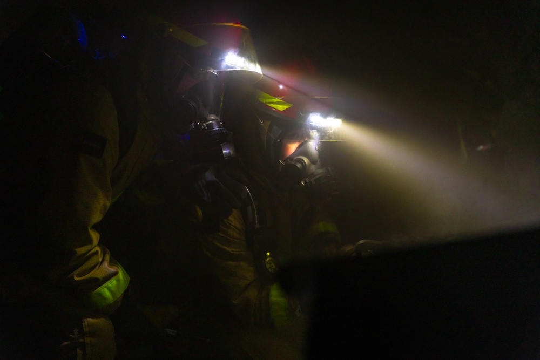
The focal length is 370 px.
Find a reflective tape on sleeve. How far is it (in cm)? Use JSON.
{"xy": [110, 290], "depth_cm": 97.7}
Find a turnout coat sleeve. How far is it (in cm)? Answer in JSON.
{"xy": [81, 196], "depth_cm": 94.5}
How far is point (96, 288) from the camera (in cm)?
95.6
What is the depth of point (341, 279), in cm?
145.2
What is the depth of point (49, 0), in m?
0.99
